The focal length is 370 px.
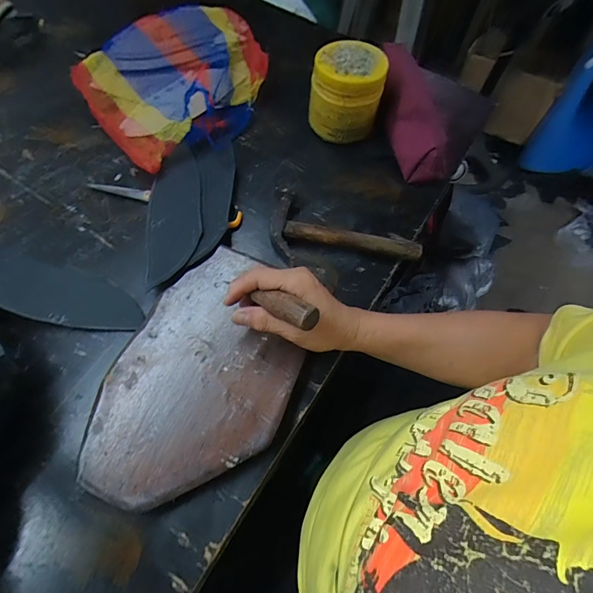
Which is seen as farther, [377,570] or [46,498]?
[46,498]

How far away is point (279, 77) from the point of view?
1.926 feet

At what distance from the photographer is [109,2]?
83.1cm

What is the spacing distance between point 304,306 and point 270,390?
10.3cm

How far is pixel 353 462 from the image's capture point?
389mm

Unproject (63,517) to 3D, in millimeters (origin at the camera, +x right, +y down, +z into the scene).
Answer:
(-209, 198, 329)

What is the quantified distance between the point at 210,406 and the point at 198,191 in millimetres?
270

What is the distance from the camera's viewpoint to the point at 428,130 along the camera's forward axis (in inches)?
18.44

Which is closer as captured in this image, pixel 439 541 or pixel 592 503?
pixel 592 503

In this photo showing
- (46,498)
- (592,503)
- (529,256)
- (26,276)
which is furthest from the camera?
(529,256)

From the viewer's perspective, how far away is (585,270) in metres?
1.239

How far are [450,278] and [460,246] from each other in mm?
99

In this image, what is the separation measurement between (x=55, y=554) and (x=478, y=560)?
0.340m

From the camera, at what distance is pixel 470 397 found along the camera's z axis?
0.276 meters

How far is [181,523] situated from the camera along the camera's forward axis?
1.081 ft

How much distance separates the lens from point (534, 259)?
1.266 metres

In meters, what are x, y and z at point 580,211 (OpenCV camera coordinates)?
(1.006, -0.302, 1.304)

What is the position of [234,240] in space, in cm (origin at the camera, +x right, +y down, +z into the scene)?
(-7.8, -7.1, 46.5)

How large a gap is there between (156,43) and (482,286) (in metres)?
1.068

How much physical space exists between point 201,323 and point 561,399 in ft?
1.034

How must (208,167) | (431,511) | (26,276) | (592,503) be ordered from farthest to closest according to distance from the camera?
(208,167)
(26,276)
(431,511)
(592,503)

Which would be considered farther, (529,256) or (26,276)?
(529,256)

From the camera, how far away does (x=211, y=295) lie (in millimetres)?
408
